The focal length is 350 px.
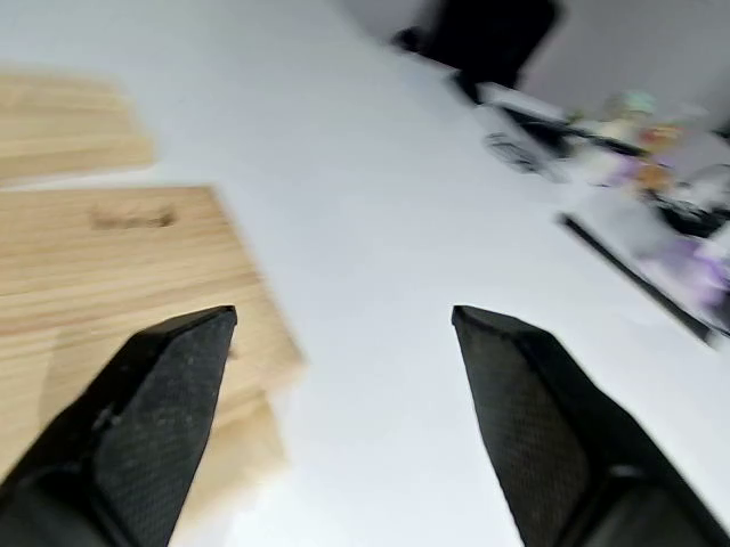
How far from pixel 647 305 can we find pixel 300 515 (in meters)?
0.489

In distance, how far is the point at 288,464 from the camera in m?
0.149

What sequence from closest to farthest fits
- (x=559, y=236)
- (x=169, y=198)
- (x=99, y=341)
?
1. (x=99, y=341)
2. (x=169, y=198)
3. (x=559, y=236)

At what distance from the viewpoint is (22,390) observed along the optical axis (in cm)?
11.7

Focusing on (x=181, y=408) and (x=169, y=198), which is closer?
(x=181, y=408)

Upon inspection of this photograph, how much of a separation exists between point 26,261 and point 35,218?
0.025m

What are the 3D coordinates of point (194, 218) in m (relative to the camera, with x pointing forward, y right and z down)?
(0.187, -0.089, -0.041)

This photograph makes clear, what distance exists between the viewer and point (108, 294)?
0.147 m

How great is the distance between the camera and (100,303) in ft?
0.471

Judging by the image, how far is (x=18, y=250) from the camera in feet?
0.464

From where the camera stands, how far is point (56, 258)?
14.6 centimetres

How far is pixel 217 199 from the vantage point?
7.95 inches

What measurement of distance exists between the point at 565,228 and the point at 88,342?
0.530 m

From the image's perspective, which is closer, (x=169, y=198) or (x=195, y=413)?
(x=195, y=413)

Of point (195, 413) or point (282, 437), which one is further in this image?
point (282, 437)

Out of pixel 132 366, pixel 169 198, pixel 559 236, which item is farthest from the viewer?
pixel 559 236

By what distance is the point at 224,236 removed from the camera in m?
0.189

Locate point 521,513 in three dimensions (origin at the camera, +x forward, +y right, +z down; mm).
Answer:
(67, 32, 43)

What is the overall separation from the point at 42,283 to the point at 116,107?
0.172m

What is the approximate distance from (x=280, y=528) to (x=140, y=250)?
0.139 m

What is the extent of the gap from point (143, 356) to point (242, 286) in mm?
115

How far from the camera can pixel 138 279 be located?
0.156 meters

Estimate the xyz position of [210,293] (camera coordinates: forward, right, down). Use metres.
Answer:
(0.167, -0.071, 0.000)
